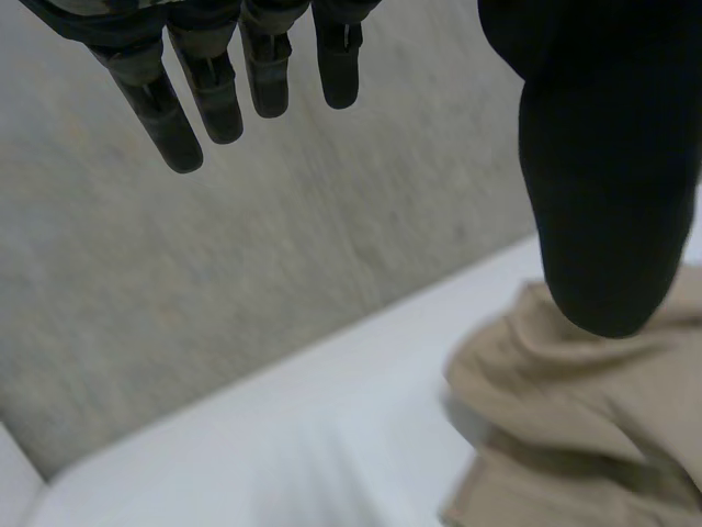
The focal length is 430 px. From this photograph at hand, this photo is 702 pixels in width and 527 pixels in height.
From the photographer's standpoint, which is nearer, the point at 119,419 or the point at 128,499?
the point at 128,499

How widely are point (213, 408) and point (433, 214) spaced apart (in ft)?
1.607

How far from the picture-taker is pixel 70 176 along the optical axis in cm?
58.5

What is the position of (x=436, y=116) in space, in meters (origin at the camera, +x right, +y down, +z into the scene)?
(0.145, -0.260, 0.743)

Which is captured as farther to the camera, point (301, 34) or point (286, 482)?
point (301, 34)

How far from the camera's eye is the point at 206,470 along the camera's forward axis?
513mm

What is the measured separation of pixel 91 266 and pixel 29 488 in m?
0.320

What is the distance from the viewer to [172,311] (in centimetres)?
66.1

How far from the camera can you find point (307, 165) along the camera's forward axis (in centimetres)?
68.7

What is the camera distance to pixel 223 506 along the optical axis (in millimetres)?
445

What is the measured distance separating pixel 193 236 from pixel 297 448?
347 millimetres

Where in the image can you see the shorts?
(570, 429)

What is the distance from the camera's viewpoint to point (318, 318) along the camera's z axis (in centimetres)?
74.1

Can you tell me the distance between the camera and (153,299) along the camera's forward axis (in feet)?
2.129

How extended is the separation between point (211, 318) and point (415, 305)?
1.114 feet

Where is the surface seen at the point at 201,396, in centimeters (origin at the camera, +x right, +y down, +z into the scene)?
(-24.5, 21.1, 69.9)

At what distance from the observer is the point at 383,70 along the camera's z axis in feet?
2.287

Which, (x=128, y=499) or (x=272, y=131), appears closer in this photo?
(x=128, y=499)
